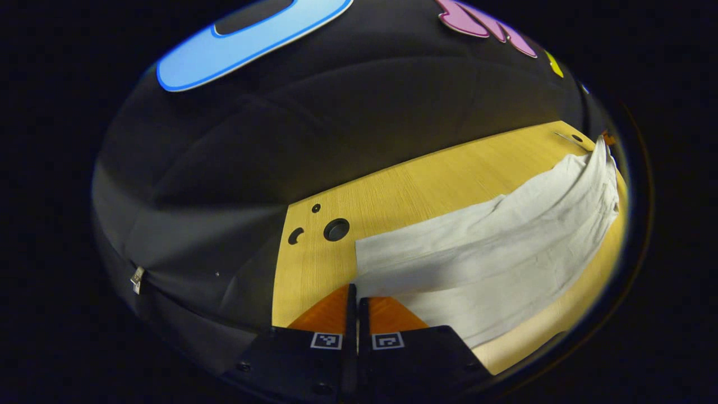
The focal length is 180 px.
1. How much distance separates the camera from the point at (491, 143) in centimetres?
Estimated at 35.2cm.
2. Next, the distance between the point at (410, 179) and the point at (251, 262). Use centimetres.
I get 51.4cm.
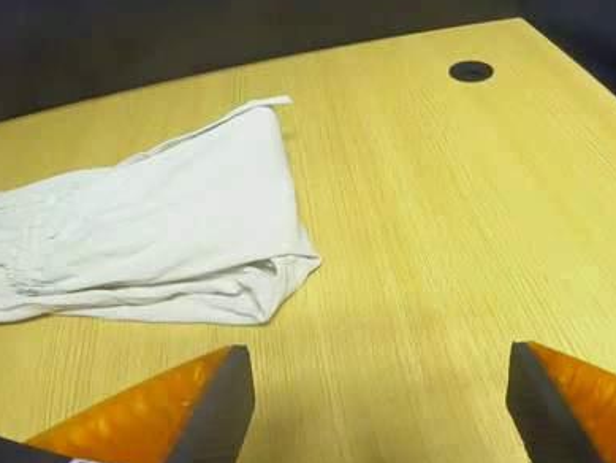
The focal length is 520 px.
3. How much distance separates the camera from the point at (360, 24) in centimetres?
Estimated at 64.1cm.
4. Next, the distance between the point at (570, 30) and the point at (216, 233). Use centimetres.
I get 64.4cm.
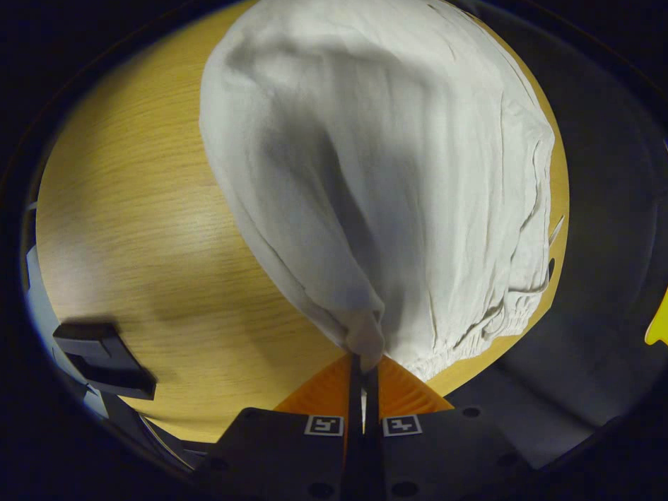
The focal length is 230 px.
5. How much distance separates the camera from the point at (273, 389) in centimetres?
Estimated at 12.0cm.
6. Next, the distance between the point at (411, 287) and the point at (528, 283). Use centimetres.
I get 19.0cm.
